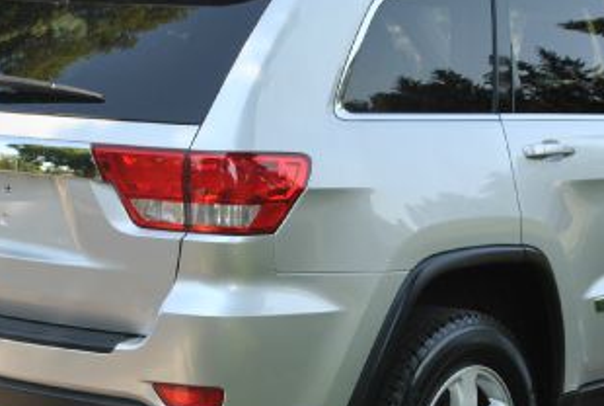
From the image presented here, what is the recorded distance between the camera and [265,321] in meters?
3.93

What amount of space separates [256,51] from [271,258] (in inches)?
23.1

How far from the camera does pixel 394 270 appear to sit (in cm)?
418

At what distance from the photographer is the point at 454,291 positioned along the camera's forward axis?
4.61 metres

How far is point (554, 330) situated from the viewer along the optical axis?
4818 mm

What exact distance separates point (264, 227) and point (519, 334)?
131 cm

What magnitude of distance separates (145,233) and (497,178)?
1177 millimetres

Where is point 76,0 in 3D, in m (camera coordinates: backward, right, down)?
(-4.57, -0.67, -0.60)

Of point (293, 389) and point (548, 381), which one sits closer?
point (293, 389)

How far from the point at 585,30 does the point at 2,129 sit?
210 cm

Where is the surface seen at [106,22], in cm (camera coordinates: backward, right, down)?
(-443, -57, -52)

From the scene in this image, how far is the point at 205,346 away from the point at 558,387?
151 cm

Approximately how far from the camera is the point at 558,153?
4.79 m

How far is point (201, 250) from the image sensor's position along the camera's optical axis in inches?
153

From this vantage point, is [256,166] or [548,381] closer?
[256,166]

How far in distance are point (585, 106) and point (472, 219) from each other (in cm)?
89

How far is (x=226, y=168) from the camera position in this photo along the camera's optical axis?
391 cm

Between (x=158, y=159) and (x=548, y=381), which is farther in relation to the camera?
(x=548, y=381)

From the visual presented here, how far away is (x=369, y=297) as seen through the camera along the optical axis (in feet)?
13.5

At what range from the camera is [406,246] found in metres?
4.21

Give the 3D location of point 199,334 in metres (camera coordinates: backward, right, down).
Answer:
(-3.89, -0.26, 0.34)
